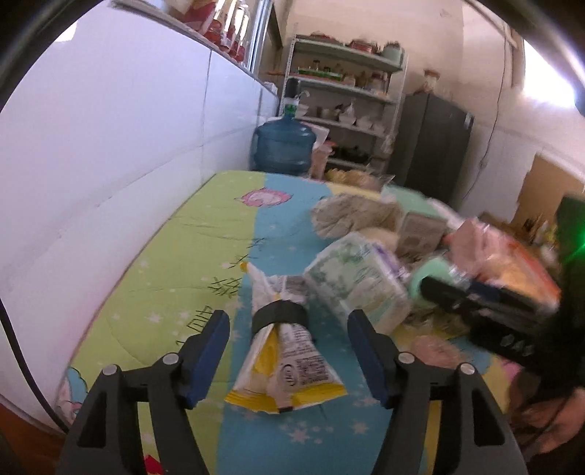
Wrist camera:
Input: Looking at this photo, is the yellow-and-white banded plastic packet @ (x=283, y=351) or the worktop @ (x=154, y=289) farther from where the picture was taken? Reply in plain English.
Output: My answer is the worktop.
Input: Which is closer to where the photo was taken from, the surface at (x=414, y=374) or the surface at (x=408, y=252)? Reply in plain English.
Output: The surface at (x=414, y=374) is closest.
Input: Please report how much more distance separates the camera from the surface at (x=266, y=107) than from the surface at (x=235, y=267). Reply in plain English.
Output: Depth difference is 29.8 in.
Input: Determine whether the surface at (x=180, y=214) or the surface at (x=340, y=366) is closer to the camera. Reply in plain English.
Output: It looks like the surface at (x=340, y=366) is nearer.
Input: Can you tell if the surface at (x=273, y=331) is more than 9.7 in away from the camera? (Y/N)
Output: N
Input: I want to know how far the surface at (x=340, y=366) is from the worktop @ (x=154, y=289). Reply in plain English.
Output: Roughly 6.4 in.
